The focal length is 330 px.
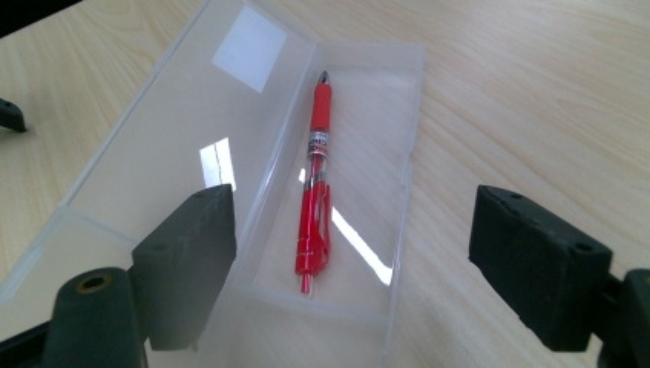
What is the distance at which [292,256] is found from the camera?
0.170 metres

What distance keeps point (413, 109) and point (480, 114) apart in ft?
0.132

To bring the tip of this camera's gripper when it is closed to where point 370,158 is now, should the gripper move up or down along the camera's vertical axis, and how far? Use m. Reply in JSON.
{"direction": "up", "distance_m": 0.021}

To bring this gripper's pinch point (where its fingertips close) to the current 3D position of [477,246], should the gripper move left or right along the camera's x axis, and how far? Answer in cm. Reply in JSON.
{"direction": "right", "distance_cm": 3.4}

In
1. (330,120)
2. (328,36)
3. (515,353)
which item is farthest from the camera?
(328,36)

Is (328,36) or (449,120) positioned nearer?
(449,120)

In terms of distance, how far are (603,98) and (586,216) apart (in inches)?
3.34

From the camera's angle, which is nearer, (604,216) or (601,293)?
(601,293)

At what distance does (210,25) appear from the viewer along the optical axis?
188 mm

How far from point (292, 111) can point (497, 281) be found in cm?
15.8

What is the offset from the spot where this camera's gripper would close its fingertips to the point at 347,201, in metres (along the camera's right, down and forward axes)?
(0.004, 0.003, 0.071)

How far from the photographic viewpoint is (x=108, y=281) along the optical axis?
0.061 meters

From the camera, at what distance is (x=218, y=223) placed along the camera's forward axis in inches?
3.41

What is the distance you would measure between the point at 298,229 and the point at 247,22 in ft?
0.429

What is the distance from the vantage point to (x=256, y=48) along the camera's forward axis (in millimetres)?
202

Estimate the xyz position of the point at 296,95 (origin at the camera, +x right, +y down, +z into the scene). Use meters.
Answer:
(-0.018, -0.057, 0.215)

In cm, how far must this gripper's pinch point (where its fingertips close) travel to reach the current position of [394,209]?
7.0

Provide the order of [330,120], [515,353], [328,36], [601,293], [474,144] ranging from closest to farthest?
1. [601,293]
2. [515,353]
3. [474,144]
4. [330,120]
5. [328,36]

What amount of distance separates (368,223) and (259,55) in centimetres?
11.9

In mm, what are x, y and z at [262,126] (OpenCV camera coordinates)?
(-36, -33, 193)

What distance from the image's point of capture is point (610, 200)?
163mm

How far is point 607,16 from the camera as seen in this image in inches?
9.21

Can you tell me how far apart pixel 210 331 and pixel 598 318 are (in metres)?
0.147

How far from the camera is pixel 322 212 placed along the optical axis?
17.5 cm

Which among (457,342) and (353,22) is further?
(353,22)

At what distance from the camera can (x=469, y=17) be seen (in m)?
0.254

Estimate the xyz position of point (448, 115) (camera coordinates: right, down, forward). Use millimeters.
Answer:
(77, -42, 206)
